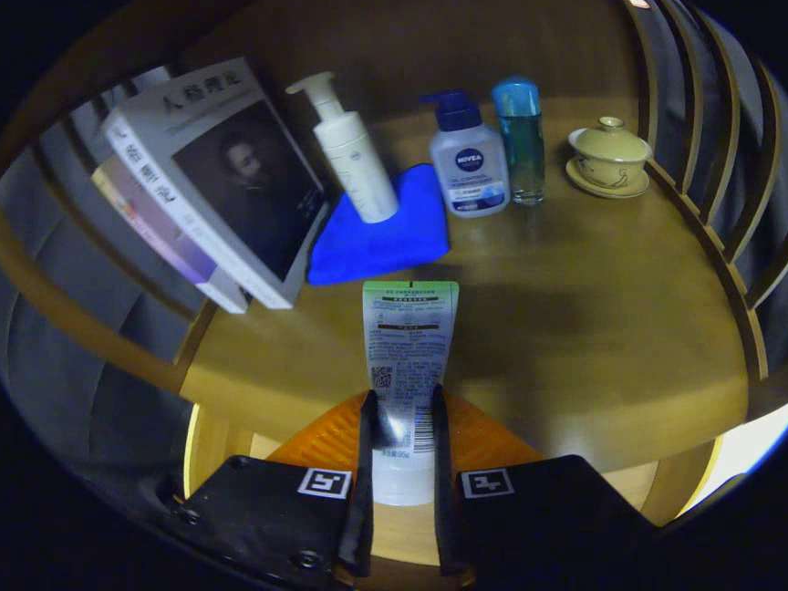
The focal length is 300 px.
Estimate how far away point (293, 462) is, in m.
0.071
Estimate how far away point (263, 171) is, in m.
0.238
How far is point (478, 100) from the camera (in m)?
0.259
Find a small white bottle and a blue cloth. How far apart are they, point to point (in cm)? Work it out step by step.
Small white bottle: at (341, 133), depth: about 22.1 cm
Blue cloth: at (361, 250), depth: about 26.4 cm
Gap across the image: about 11.2 cm
Depth gap = 26.4 - 22.1 = 4.3 cm
Total distance = sqrt(gap across the image^2 + depth gap^2) = sqrt(11.2^2 + 4.3^2) = 12.0 cm
